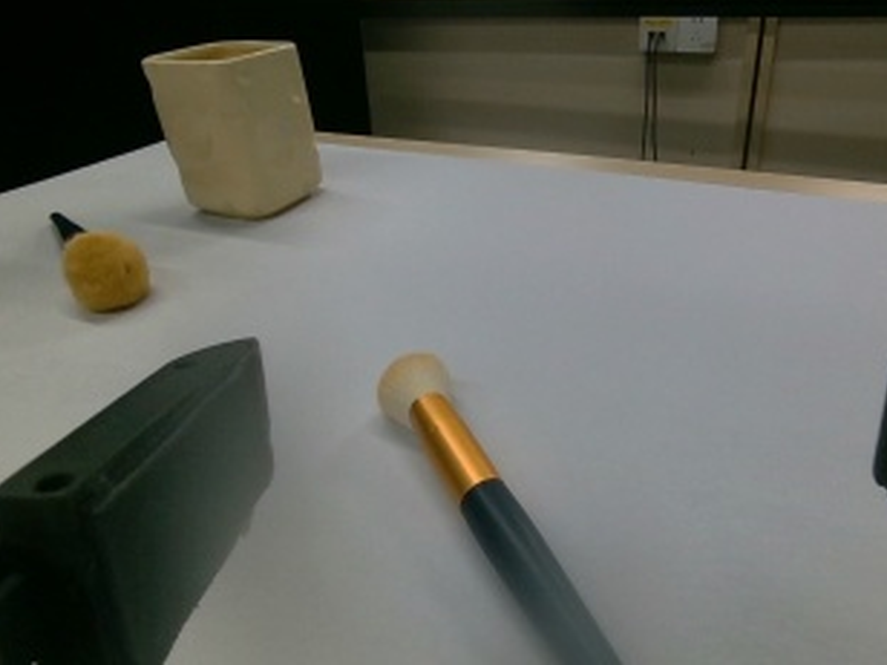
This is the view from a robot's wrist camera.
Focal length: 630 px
The actual distance between the makeup brush at (105, 269) and the cup at (228, 90) is close to 5.5 in.
A grasp on the cup requires a jaw opening of about 3.8 in.
The camera sees the makeup brush at (105, 269) at a depth of 12.9 in.
